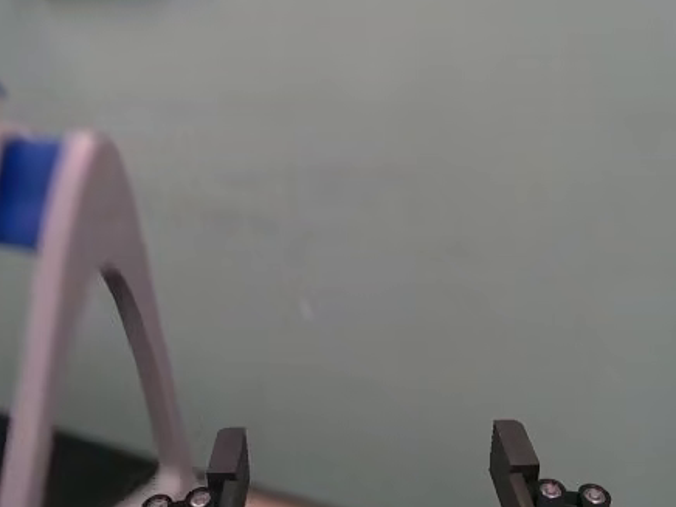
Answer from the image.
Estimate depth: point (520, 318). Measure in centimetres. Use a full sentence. Point (520, 318) sits 66.0 centimetres from the camera.
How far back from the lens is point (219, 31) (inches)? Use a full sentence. Along the camera's viewing axis, point (219, 31) is 28.9 inches out.
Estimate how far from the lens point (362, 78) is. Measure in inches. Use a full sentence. From where the picture was taken, point (362, 78) is about 26.7 inches away.
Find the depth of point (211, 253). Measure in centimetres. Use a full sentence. Point (211, 253) sits 79.7 centimetres from the camera.
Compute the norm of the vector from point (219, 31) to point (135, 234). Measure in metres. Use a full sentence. The distance of point (219, 31) from point (135, 234) is about 0.439 metres.
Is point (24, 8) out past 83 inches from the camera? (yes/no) no
